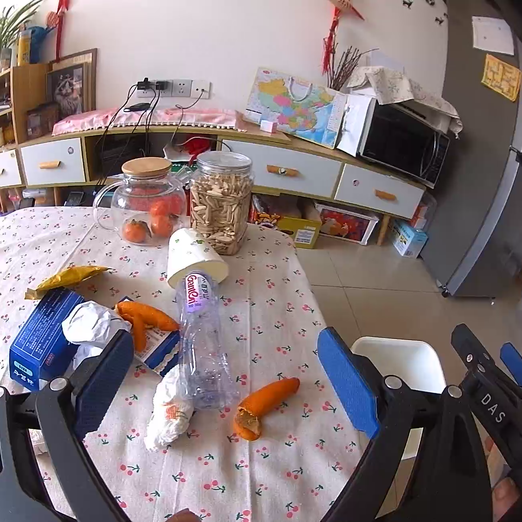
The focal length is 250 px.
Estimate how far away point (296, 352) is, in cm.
28.3
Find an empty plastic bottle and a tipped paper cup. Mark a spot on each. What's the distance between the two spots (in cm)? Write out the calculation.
Empty plastic bottle: pixel (202, 341), depth ≈ 21.7 cm
Tipped paper cup: pixel (193, 257), depth ≈ 31.5 cm
Difference in the image plane ≈ 8.3 cm
Depth difference = 31.5 − 21.7 = 9.8 cm
Distance = √(difference in the image plane² + depth difference²) = √(8.3² + 9.8²) = 12.8 cm
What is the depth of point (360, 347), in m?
0.36
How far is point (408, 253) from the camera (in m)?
1.07
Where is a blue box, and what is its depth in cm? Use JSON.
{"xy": [38, 341], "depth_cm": 20.2}
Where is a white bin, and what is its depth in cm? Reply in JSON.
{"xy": [399, 361], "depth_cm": 38.3}
